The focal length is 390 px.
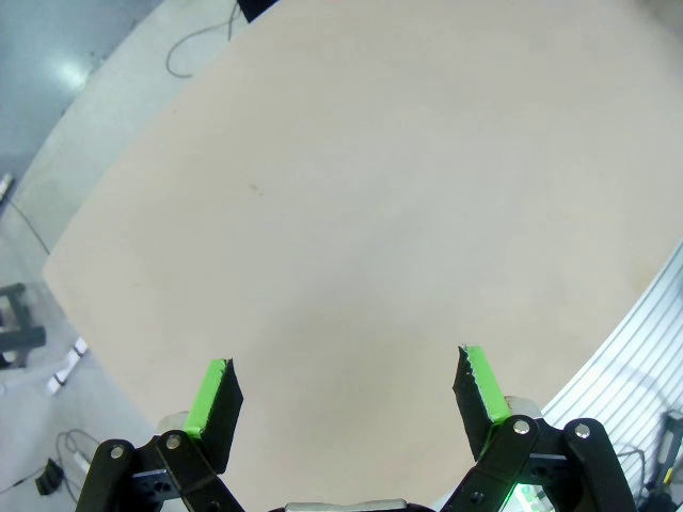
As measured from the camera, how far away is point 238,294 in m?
0.43

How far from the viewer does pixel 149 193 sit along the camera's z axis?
440 mm

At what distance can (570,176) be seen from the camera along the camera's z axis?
40.6cm

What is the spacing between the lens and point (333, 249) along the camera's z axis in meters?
0.43

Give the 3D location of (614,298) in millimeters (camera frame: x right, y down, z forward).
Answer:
(346, 46, 405)

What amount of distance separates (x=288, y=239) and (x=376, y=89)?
202 millimetres

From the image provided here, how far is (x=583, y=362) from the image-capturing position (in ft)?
1.34

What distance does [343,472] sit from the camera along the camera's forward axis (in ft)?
1.41

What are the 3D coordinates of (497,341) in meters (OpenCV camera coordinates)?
(0.181, 0.093, 0.416)

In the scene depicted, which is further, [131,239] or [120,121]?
[120,121]

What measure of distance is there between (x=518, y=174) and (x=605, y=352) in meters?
0.38

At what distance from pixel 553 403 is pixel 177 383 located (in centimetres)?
57.6

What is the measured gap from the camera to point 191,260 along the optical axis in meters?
0.44

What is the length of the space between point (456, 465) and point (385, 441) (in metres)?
0.10

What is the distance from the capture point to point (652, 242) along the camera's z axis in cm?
39.9

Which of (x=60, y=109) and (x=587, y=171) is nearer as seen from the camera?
(x=587, y=171)

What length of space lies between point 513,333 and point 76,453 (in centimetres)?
203.6

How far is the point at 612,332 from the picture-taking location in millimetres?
406

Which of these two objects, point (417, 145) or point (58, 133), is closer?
point (417, 145)

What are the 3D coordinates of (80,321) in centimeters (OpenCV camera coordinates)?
(-36.3, 8.3, 45.0)

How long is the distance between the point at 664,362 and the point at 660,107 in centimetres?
45.9
